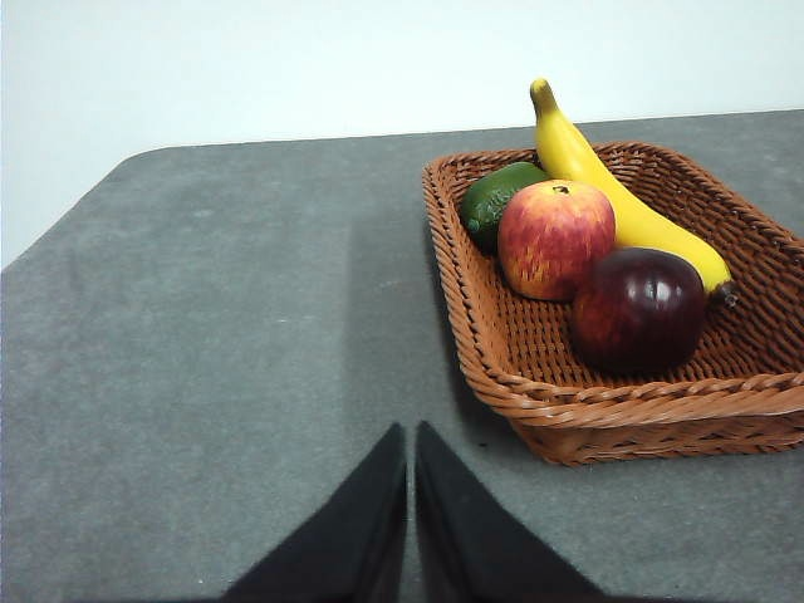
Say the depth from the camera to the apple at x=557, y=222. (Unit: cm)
32.2 cm

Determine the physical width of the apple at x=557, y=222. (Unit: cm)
6.7 cm

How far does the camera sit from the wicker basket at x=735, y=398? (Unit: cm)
20.9 cm

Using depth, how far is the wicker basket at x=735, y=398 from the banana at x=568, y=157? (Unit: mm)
235 mm

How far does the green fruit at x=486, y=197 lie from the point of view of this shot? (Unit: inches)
15.4 in

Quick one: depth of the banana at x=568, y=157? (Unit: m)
0.400 m

